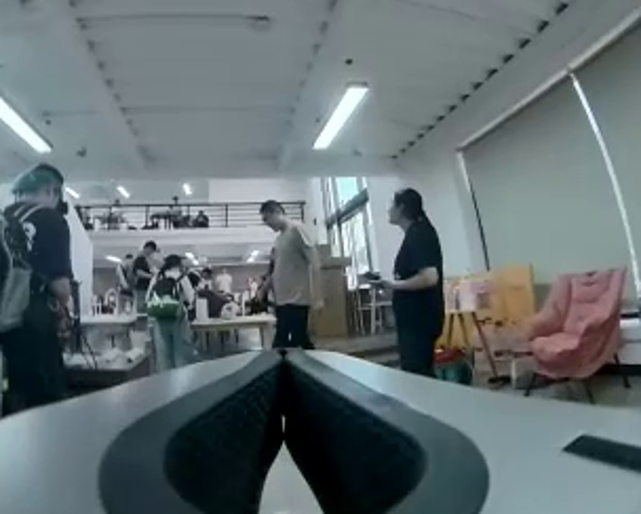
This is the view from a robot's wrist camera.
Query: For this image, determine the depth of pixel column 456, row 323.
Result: 300 cm
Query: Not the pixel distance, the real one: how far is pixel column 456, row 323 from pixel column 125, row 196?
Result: 476 cm
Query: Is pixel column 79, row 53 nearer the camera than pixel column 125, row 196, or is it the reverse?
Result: Pixel column 79, row 53
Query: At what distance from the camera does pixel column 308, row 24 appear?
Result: 196 cm
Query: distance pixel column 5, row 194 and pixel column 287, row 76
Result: 428 cm
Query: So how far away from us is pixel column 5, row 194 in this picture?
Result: 318 cm
